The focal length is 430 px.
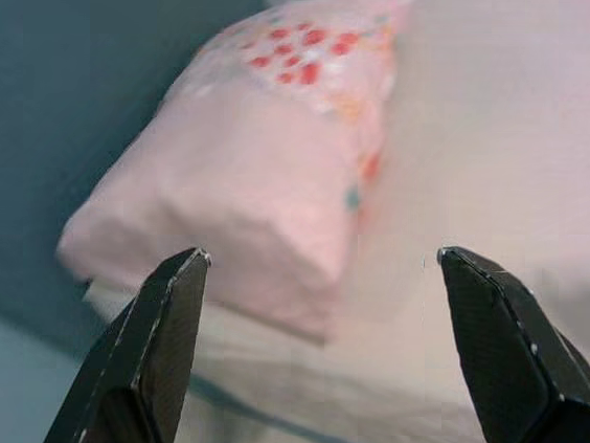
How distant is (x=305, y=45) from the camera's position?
60.0 centimetres

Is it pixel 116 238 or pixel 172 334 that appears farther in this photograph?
pixel 116 238

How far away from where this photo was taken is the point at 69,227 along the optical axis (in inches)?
21.23

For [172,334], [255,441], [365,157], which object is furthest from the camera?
[255,441]

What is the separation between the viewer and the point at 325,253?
0.410m

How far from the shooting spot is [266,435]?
812mm

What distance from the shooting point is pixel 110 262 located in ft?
1.754

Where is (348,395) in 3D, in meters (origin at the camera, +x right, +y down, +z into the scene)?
(0.053, 0.170, 0.422)

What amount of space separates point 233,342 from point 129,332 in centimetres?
42.4

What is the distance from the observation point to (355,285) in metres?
0.471

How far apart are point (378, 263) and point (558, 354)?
0.411 metres

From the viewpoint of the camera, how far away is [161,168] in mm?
489

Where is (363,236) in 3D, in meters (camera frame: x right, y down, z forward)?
(0.081, 0.018, 0.507)

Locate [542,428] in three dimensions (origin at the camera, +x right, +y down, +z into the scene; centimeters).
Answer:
(4.0, 3.4, 7.0)

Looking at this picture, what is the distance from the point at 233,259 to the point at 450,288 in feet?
1.104

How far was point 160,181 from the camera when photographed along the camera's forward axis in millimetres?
474

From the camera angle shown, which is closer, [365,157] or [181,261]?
[181,261]

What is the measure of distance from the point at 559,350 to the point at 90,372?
0.078 metres

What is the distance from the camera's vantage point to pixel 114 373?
0.225ft

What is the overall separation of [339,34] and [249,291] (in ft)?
1.339

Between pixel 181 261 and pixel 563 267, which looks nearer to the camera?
pixel 181 261

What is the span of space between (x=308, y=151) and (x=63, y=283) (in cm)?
41.0

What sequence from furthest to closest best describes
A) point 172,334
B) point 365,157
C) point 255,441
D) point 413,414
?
point 255,441, point 365,157, point 413,414, point 172,334
